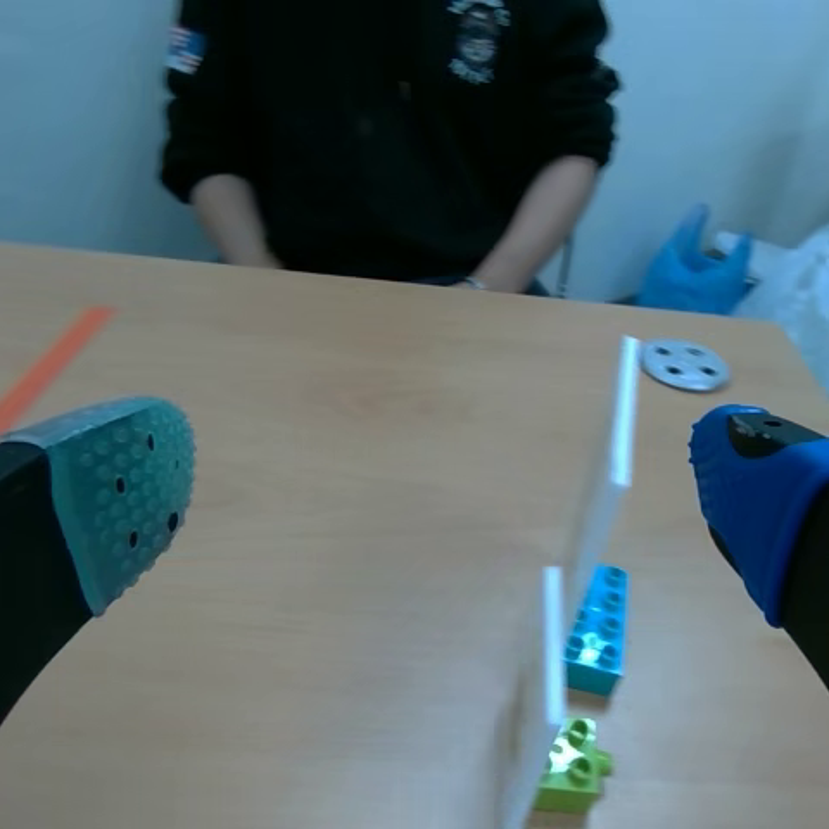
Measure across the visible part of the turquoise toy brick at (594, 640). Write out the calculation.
True size ≈ 6.6 cm
Opposite edges: (591, 692), (600, 565)
Size in pixels = √((600 - 591)² + (692 - 565)²) = 127 px
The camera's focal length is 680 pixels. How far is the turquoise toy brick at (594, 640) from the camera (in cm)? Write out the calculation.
Distance = focal length · true size / size in pixels = 680 · 6.6 / 127 = 35.3 cm
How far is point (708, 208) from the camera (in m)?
1.96
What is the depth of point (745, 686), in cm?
34.6
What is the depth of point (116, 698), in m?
0.30
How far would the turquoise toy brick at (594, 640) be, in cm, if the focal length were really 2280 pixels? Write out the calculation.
Distance = focal length · true size / size in pixels = 2280 · 6.6 / 127 = 118.5 cm
